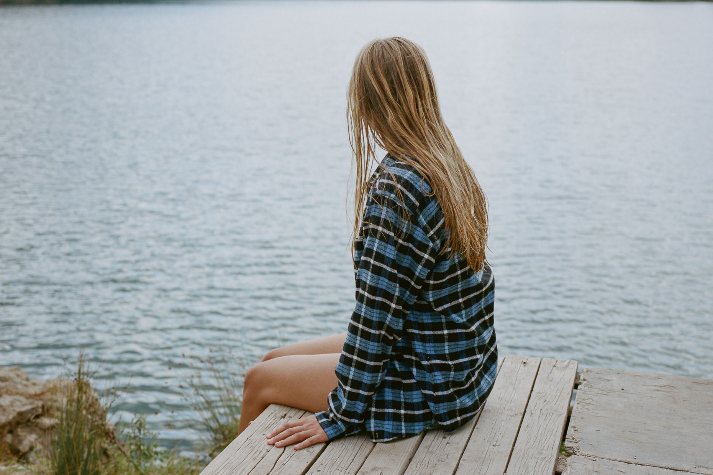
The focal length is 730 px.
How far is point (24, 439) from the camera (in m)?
4.84
